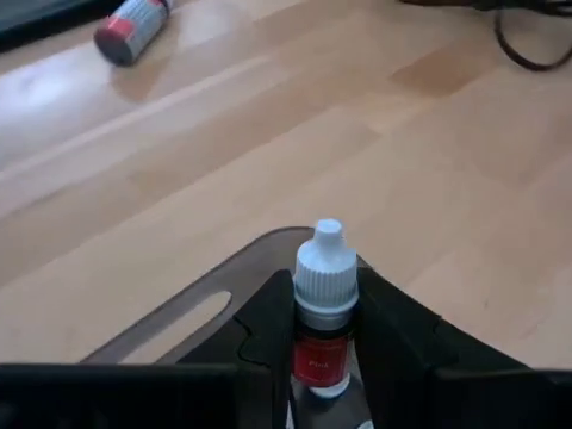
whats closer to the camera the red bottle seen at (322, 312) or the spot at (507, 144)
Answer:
the red bottle seen at (322, 312)
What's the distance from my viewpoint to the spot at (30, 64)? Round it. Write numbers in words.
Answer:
thirty-two centimetres
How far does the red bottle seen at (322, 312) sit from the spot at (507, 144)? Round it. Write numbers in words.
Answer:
twenty-seven centimetres
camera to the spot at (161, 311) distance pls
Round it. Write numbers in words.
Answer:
twenty-one centimetres
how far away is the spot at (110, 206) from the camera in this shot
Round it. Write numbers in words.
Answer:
twenty-five centimetres
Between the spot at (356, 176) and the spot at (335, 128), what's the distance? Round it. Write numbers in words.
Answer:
five centimetres
